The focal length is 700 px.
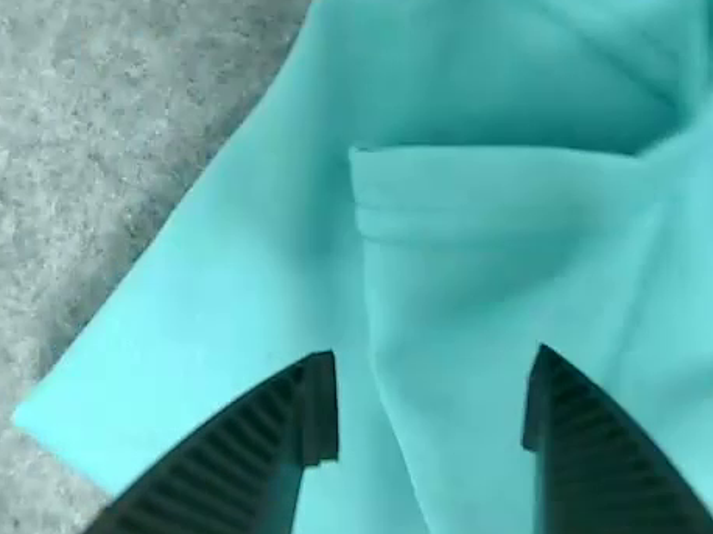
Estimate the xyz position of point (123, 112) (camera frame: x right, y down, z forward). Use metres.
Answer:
(-0.057, -0.038, 0.173)

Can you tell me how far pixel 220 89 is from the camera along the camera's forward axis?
6.64 inches

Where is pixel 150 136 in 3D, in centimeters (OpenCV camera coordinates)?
(-5.0, -3.2, 17.4)

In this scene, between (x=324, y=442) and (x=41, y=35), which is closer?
(x=324, y=442)

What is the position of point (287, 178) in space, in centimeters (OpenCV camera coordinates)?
(-1.7, -2.1, 16.9)

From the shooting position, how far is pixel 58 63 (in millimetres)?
172

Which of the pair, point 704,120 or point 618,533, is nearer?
point 618,533

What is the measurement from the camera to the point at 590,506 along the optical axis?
89 millimetres

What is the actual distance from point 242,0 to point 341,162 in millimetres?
43

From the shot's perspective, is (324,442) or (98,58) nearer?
(324,442)

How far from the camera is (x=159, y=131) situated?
0.568 ft

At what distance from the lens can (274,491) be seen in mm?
101

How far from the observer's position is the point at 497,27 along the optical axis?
0.159 m

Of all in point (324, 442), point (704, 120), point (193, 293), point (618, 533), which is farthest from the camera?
point (193, 293)

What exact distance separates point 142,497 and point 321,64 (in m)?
0.103

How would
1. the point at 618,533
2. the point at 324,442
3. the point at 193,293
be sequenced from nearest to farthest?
the point at 618,533
the point at 324,442
the point at 193,293

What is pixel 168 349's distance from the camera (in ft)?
0.603

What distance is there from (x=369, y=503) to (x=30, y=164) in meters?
0.123

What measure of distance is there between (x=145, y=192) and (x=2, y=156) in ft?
0.122

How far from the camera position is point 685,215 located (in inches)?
6.37

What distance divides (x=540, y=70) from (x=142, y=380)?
126 mm

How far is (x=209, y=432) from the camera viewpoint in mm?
108

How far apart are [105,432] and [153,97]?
89mm
